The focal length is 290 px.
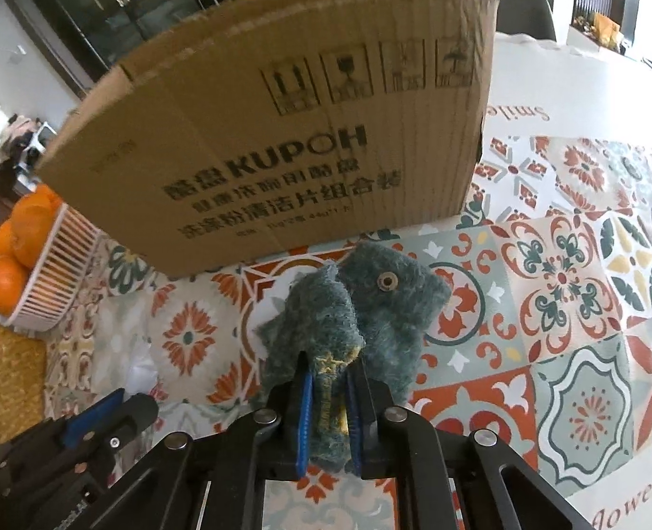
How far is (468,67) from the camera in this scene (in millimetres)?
87

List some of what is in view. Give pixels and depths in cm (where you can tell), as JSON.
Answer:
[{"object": "tall cardboard box", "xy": [285, 146], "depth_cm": 12.2}, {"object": "dark green knitted glove", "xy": [361, 308]}]

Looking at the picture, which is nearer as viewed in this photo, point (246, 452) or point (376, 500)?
point (246, 452)

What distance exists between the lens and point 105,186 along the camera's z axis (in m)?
0.118

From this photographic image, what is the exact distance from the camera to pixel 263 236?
7.30 inches

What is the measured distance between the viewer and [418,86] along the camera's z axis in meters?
0.098

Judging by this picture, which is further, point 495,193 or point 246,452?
point 495,193

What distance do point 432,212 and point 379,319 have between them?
0.300 feet

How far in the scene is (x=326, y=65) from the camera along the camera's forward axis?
0.089 meters

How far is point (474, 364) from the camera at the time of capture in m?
0.151

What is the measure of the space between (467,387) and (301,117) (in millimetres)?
165

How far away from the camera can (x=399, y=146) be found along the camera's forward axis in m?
0.129

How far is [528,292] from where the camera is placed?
6.28 inches

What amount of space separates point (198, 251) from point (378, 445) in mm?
171

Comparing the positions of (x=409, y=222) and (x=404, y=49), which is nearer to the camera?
(x=404, y=49)

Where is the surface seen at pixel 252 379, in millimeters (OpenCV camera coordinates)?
(-49, 75, 179)

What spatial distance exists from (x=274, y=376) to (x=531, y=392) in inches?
6.01

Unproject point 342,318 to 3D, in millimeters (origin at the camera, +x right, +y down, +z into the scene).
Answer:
(6, 19, 103)
